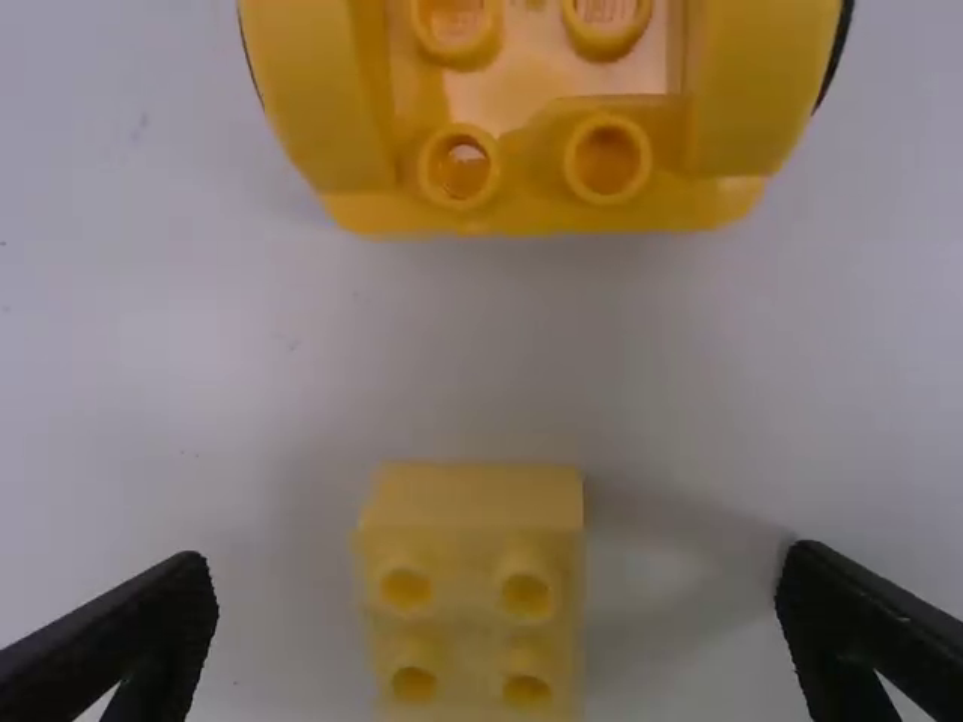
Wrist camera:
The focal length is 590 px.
The depth of the yellow block at (470, 519) is three inches.
For the jaws to point directly at the yellow block at (470, 519), the camera frame direction is up.
